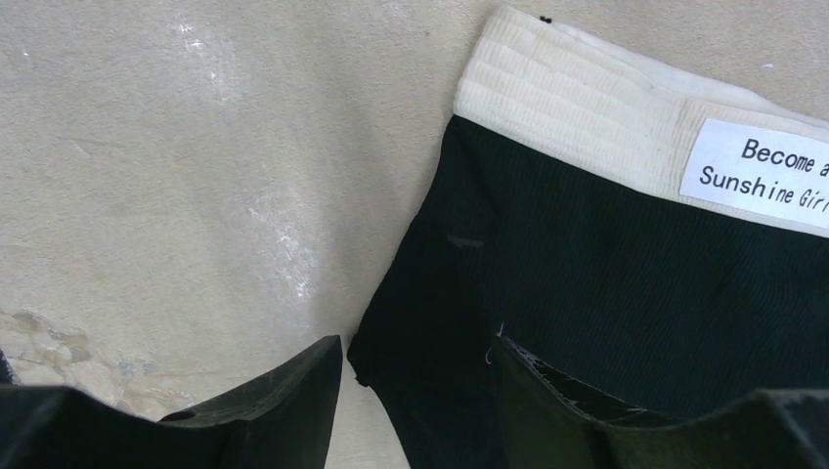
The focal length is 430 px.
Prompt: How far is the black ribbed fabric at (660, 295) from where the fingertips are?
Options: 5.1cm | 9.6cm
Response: 9.6cm

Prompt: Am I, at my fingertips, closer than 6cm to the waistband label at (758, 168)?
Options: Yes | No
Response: No

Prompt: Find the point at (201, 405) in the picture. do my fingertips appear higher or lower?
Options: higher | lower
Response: higher

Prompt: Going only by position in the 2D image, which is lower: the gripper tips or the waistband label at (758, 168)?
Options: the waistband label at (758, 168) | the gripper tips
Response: the gripper tips

